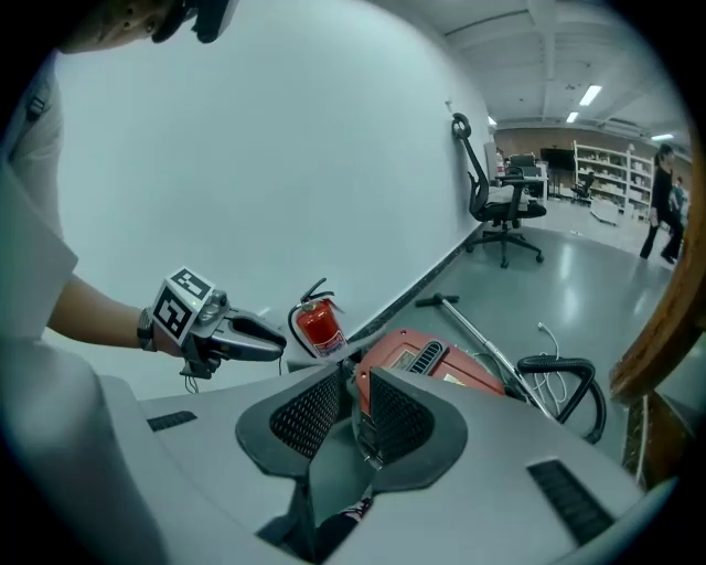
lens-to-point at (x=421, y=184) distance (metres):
0.848
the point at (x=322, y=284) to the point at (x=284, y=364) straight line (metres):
0.361
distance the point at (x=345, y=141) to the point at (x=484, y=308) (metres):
1.066
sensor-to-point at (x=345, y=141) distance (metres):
0.529
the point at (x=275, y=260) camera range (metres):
0.511
